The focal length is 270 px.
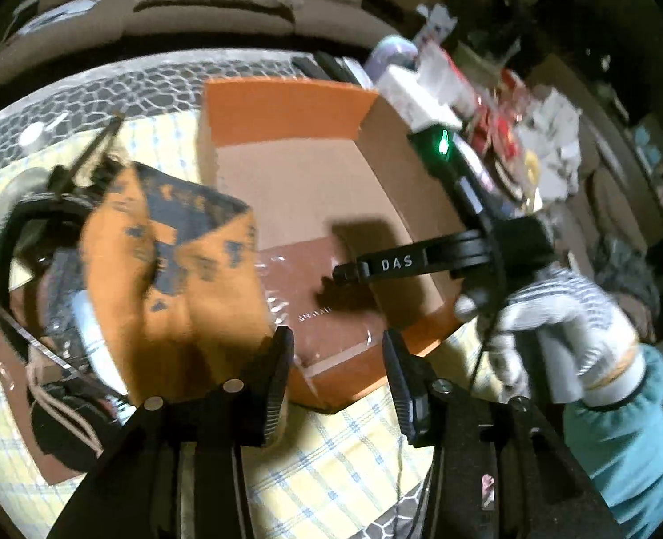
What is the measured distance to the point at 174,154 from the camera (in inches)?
10.04

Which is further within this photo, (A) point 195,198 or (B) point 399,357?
(A) point 195,198

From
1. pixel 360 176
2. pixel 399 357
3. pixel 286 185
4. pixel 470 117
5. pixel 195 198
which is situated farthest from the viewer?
pixel 470 117

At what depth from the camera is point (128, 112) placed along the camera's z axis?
245 millimetres

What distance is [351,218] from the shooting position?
0.324 metres

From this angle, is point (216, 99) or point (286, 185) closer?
point (216, 99)

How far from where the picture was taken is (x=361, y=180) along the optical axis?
1.181 feet

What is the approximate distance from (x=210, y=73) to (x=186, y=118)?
0.137 metres

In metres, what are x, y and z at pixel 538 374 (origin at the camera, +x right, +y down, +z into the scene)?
(0.132, 0.069, 0.130)

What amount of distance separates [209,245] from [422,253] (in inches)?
4.30

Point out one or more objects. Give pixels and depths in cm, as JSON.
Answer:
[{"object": "open orange cardboard box", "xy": [294, 110], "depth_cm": 28.8}, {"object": "yellow checked tablecloth", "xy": [331, 475], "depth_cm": 19.8}]

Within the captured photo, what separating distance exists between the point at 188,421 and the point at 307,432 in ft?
0.579

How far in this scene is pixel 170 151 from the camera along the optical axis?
25.4cm

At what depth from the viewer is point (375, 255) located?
6.50 inches

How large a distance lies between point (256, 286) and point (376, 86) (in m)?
0.499

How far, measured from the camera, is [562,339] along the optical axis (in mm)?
121

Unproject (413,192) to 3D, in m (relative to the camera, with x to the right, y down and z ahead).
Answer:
(0.107, -0.100, 0.337)

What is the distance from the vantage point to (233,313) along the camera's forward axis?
126mm
